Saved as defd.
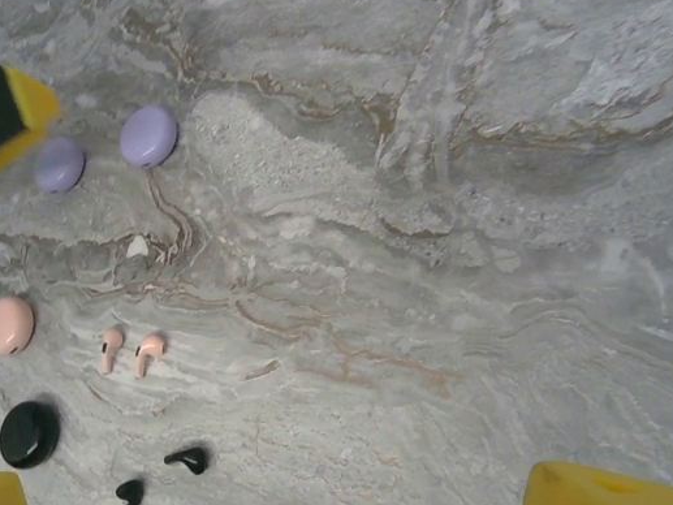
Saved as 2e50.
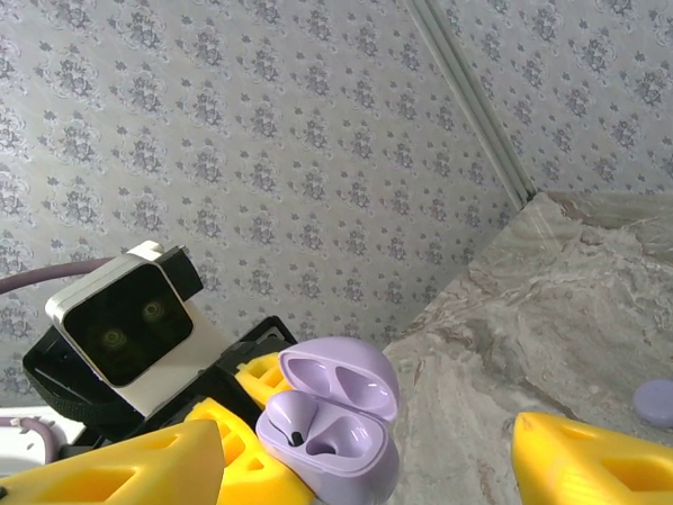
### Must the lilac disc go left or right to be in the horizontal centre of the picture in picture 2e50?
left

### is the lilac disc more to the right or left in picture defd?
left

